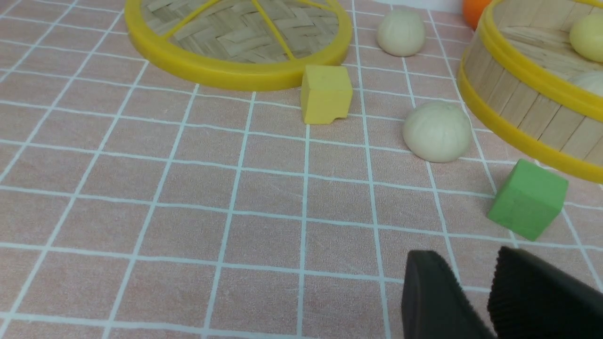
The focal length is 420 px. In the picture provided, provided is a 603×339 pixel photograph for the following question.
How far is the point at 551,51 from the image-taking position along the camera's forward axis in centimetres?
44.4

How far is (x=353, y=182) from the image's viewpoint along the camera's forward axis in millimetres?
314

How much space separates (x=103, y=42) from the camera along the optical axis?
15.52 inches

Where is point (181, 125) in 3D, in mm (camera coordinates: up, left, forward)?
(38, 95, 331)

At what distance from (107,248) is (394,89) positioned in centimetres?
28.4

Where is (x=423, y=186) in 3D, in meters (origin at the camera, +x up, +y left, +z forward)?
(-0.009, -0.090, 0.321)

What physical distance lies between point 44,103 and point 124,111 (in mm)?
58

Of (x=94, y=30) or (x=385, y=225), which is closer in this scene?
(x=385, y=225)

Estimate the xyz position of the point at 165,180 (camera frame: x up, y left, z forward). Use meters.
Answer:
(-0.004, 0.094, 0.290)

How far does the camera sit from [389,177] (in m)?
0.323

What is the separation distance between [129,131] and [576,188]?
351mm

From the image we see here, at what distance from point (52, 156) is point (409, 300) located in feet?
0.892

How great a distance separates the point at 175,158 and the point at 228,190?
4.8 cm

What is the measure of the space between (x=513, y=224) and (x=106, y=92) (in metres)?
0.324

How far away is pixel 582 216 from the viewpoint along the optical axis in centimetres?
32.0

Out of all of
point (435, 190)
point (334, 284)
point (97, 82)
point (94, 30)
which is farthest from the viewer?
point (94, 30)

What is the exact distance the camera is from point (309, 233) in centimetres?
27.6

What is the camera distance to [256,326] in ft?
0.747

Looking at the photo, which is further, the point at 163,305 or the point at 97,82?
the point at 97,82

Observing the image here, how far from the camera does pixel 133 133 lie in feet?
1.039

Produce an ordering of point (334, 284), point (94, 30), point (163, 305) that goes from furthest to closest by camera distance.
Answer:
point (94, 30), point (334, 284), point (163, 305)

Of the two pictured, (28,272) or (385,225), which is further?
(385,225)

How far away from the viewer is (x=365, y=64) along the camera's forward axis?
0.430m
